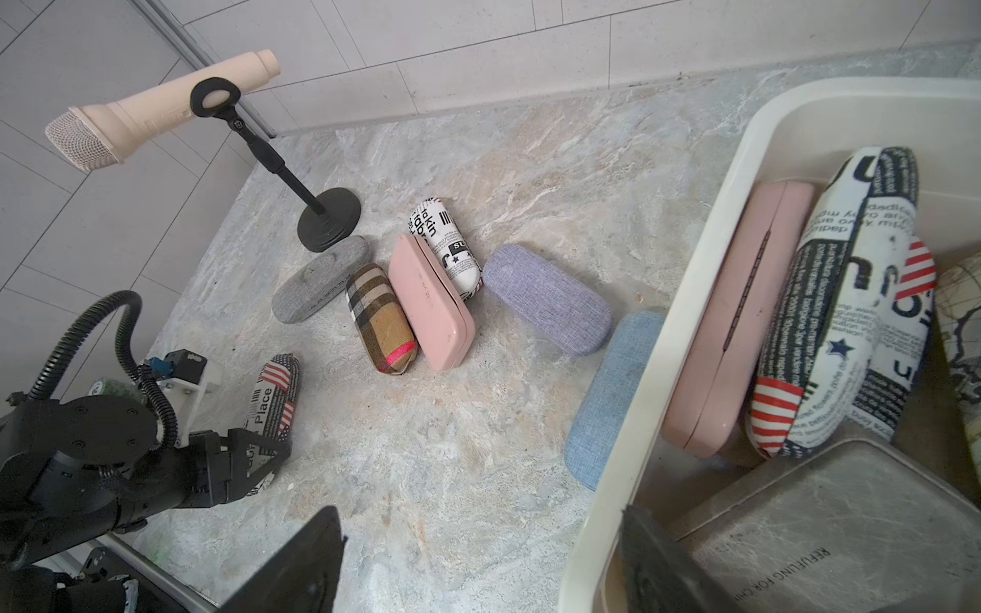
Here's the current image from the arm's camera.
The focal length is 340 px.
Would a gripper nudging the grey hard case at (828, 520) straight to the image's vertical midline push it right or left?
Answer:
left
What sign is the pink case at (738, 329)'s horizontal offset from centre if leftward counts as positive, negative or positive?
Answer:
negative
